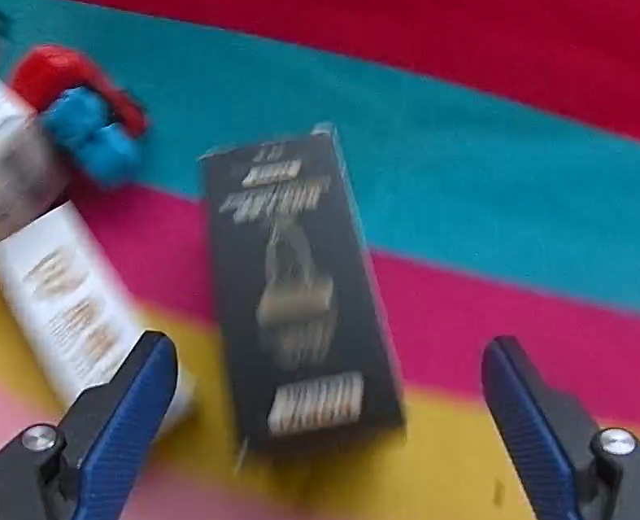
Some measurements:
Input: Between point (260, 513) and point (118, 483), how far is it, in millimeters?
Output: approx. 70 millimeters
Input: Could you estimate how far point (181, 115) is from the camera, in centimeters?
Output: approx. 18.5 centimeters
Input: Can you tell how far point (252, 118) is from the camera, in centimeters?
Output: approx. 18.4 centimeters
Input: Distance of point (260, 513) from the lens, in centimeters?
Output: approx. 14.0 centimeters
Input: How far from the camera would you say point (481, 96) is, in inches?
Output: approx. 7.2 inches
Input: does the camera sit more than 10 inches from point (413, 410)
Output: no
